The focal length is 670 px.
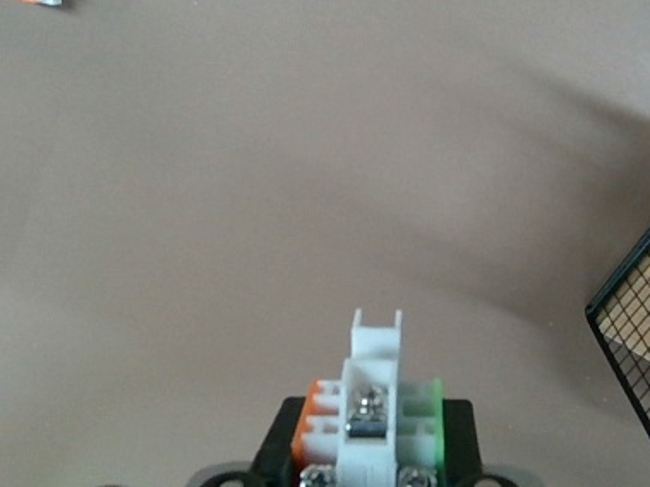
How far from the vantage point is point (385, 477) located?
127mm

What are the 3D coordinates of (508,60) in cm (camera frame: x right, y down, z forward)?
(12.3, -12.3, 42.9)

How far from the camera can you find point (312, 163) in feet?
1.557

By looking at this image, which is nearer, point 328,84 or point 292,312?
point 328,84

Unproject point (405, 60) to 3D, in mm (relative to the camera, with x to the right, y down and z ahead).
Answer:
(54, -123, 438)

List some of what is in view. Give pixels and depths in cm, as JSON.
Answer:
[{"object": "red button", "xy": [373, 479], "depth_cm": 12.8}]

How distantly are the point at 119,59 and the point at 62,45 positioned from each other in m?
0.038

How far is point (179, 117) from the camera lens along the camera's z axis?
0.474 meters

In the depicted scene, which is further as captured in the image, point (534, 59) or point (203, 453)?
point (203, 453)

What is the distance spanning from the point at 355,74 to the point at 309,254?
13.8 cm

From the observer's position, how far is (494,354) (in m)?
0.515

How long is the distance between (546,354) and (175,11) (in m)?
0.368

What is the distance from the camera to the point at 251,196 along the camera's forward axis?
1.606 ft

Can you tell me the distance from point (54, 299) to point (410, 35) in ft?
1.102

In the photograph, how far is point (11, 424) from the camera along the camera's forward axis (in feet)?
1.940

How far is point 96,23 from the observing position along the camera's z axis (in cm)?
45.6

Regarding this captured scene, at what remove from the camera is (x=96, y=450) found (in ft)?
1.942

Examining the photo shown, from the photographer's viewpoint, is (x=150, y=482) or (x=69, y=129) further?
(x=150, y=482)
